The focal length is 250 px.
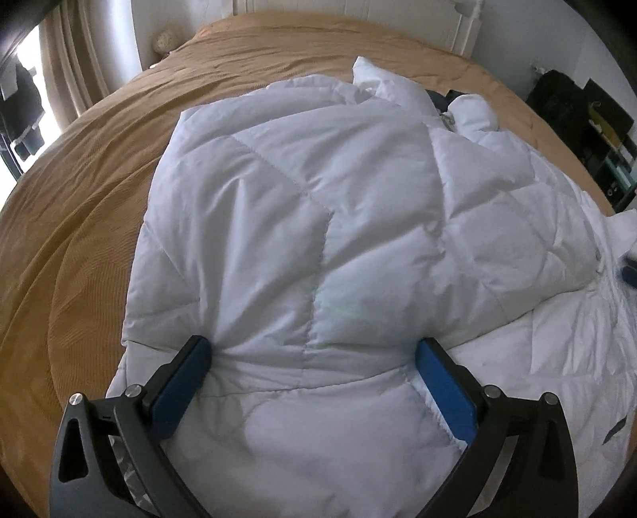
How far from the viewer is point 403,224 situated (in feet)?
0.366

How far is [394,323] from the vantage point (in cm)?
10.2

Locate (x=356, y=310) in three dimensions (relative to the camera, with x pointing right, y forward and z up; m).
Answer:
(0.016, 0.101, -0.018)

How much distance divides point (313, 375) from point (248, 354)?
0.099 ft

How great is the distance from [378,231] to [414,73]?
523mm

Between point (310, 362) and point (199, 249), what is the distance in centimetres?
7.3

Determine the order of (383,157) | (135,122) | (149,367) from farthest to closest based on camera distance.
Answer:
(135,122), (383,157), (149,367)

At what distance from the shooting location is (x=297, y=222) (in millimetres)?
111

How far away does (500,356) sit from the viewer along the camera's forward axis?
9.2 cm

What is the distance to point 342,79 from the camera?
0.294m

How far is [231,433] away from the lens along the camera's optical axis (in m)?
0.084

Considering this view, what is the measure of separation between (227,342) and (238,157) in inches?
3.76

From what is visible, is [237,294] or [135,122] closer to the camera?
[237,294]

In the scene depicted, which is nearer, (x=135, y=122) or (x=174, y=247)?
(x=174, y=247)

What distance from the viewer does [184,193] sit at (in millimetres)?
113

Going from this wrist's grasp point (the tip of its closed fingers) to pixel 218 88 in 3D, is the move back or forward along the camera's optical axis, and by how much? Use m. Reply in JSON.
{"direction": "forward", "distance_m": 0.142}

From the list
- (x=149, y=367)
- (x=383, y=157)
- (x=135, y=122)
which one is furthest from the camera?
(x=135, y=122)

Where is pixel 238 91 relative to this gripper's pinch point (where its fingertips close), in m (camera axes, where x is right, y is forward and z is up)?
(-0.106, 0.128, 0.272)

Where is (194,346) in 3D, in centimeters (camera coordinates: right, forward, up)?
(-5.2, 9.2, -3.4)

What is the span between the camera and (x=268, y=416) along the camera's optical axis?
0.091m

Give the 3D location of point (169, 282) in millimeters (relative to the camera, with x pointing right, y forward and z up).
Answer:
(-71, 104, -8)

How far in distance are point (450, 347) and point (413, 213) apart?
0.070m

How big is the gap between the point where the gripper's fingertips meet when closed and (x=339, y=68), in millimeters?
452

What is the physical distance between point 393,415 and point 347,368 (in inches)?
1.22

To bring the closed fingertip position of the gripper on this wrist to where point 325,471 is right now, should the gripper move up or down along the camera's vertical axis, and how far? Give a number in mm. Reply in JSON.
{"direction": "down", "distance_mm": 48}

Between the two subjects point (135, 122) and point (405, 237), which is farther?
point (135, 122)

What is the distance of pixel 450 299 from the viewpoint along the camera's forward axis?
0.335ft
